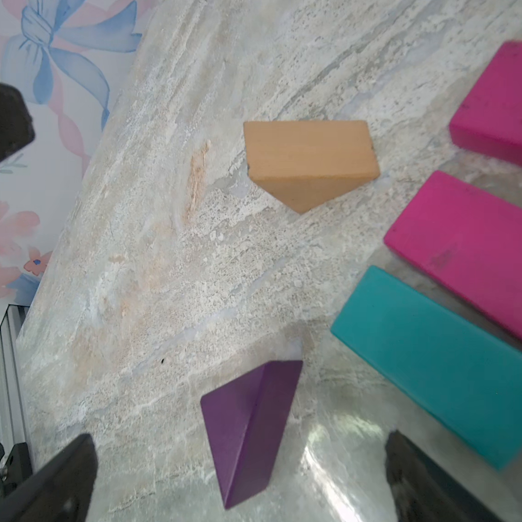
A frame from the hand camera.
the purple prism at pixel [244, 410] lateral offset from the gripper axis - Left by 0.001m
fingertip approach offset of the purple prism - 0.024m
